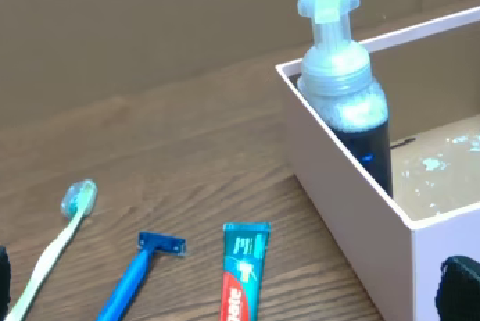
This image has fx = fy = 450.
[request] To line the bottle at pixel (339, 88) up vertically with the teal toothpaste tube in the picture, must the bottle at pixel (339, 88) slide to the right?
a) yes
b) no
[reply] b) no
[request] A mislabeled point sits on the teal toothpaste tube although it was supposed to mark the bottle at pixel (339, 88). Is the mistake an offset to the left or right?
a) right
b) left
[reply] b) left
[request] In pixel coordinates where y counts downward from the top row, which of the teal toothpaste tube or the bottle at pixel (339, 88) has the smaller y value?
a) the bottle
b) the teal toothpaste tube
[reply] a) the bottle
